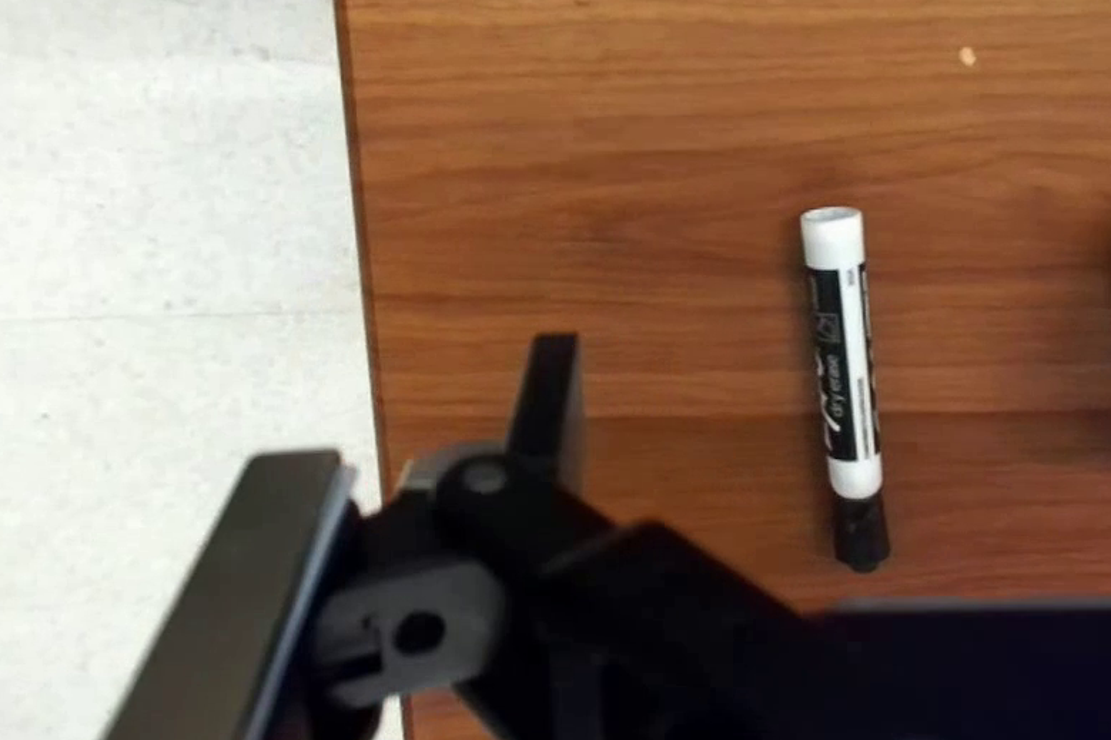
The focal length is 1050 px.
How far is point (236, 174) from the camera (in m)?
1.059
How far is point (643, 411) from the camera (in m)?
0.339
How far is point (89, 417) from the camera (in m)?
1.120
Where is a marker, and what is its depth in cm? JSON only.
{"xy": [836, 223], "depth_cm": 30.9}
